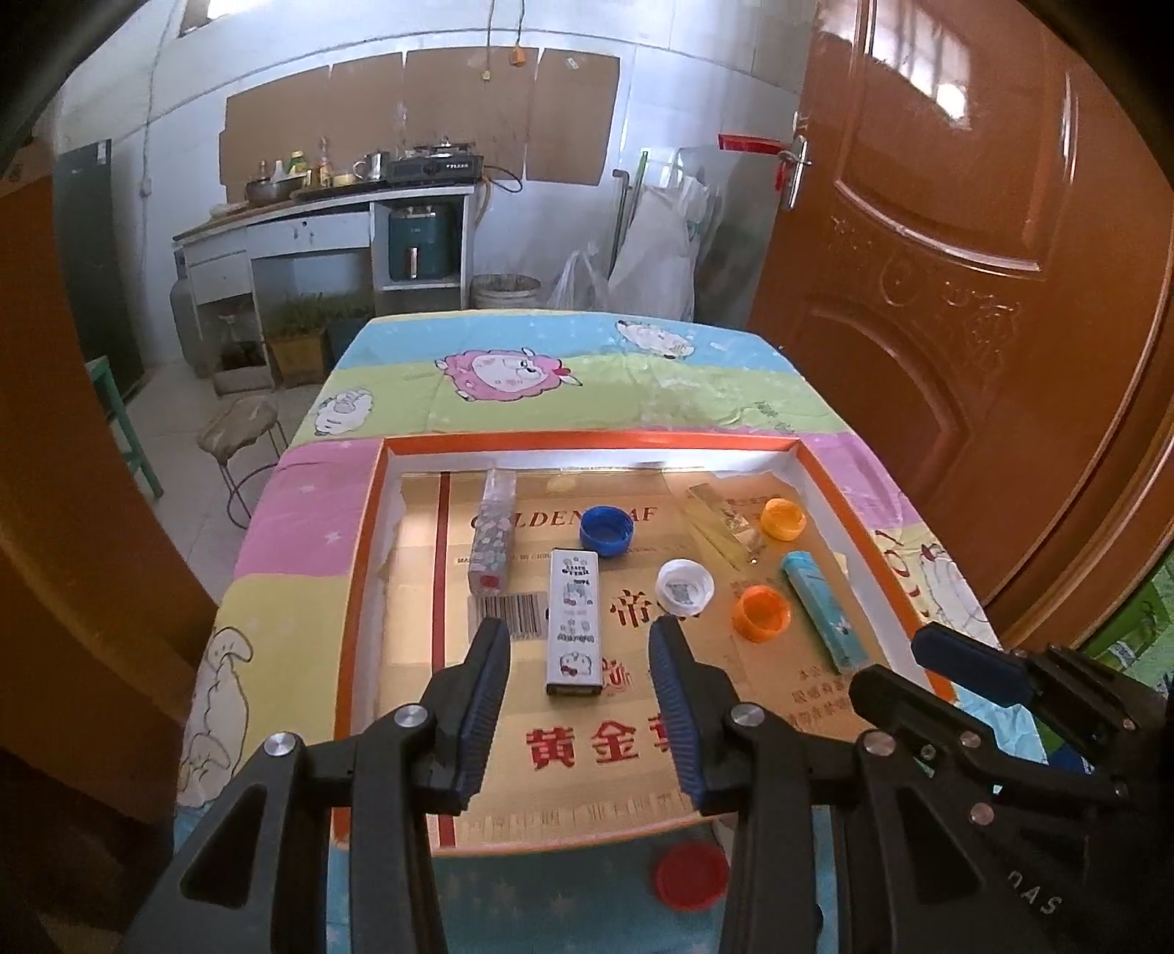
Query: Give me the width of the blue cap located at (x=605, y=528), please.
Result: 0.030 m
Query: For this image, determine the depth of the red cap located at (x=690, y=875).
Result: 0.132 m
